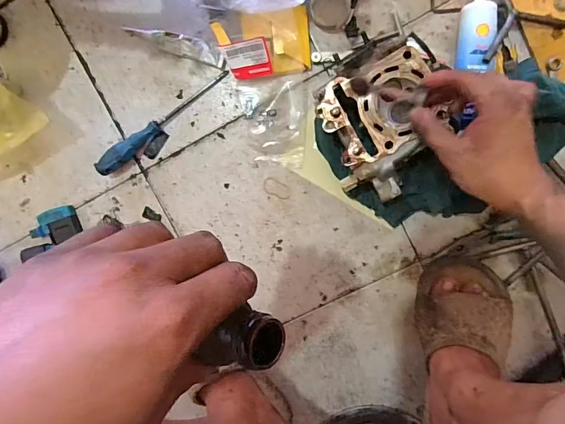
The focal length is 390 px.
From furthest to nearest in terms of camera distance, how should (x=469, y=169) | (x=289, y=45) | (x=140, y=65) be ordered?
(x=140, y=65) → (x=289, y=45) → (x=469, y=169)

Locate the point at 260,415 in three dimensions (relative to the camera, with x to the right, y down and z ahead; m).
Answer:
(-0.030, 0.267, 0.506)

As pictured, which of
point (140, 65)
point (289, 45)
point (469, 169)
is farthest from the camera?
point (140, 65)

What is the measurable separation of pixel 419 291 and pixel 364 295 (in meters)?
0.08

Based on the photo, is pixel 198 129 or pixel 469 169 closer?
pixel 469 169

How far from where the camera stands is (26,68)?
1.860 feet

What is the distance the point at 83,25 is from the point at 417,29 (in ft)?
1.50

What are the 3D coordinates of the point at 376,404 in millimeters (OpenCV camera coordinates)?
(143, 292, 587)

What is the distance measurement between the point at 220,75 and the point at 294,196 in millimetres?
198

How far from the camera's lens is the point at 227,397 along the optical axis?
1.649 feet

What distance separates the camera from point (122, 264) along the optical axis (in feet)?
0.44

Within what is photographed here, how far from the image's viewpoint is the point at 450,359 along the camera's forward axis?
0.45m

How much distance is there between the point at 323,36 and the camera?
0.52 m

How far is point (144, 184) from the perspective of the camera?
0.57 metres

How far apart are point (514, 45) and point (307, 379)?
0.54 metres

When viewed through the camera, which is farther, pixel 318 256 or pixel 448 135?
pixel 318 256

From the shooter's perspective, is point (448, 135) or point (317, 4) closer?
point (448, 135)

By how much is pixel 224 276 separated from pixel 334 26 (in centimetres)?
44.4

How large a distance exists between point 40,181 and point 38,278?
20.90 inches

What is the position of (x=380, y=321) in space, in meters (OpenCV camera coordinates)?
(0.144, 0.160, 0.567)

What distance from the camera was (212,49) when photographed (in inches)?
20.29

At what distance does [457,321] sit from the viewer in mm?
490

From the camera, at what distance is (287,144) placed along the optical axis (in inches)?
20.94
